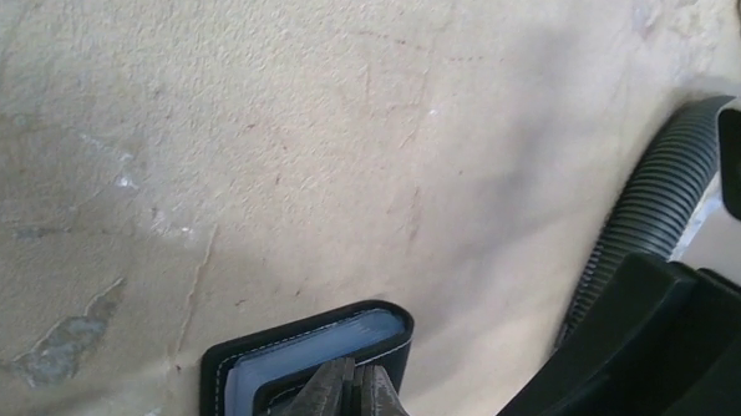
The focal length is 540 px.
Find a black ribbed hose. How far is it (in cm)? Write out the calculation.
Pixel: (673, 172)
Edge pixels: (615, 204), (679, 239)
Size in the image = √((679 − 615)² + (239 − 204)²) = 73 px
Physical size ≈ 4.7 cm
Distance from the camera = focal length × physical size ÷ size in the image = 540 × 4.7 ÷ 73 = 34.8 cm
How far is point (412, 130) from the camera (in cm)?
18.2
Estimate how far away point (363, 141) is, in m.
0.17
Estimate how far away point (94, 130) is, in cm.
10.7
